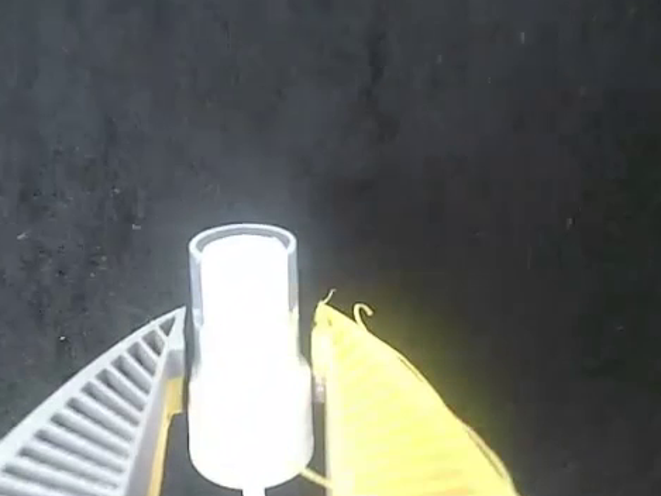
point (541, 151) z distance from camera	14.0 cm
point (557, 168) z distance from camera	14.1 cm
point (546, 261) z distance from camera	14.6 cm
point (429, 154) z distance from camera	13.8 cm
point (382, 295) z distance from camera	14.8 cm
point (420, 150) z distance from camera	13.8 cm
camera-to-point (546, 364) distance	14.9 cm
